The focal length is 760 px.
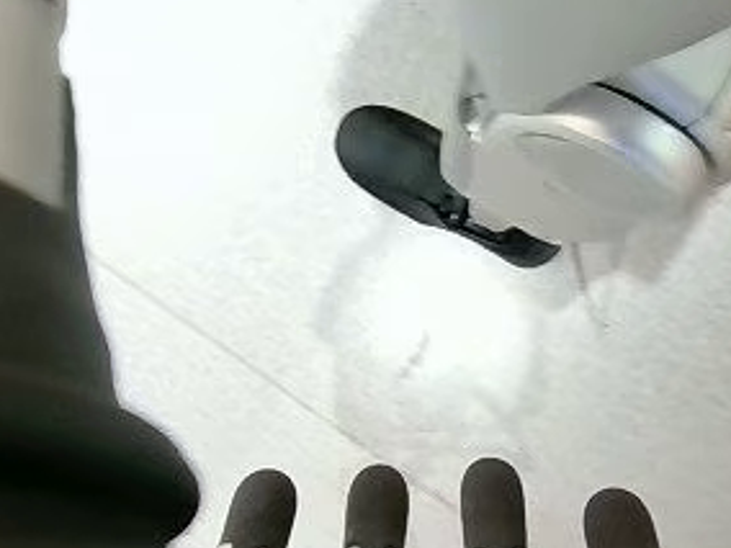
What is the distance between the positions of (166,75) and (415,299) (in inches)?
10.89

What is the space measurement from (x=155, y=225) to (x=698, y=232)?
1.502 ft

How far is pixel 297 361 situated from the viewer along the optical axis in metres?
0.674

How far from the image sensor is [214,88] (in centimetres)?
66.2

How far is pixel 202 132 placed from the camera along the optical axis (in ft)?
2.189

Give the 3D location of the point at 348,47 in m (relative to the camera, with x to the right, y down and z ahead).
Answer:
(-0.013, -0.179, 0.646)

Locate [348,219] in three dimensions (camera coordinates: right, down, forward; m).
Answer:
(-0.015, -0.044, 0.660)

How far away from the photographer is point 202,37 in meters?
0.659

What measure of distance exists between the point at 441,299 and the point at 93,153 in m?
0.321

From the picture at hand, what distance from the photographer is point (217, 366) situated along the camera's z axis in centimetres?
67.9

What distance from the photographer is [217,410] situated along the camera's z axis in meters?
0.682

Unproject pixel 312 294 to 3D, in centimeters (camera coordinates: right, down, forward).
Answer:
(-4.7, 1.9, 66.8)

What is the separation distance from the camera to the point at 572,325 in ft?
2.113

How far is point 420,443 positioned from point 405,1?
366mm

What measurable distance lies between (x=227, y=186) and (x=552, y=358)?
0.315 meters

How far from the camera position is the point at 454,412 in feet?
2.169

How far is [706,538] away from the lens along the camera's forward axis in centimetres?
64.3
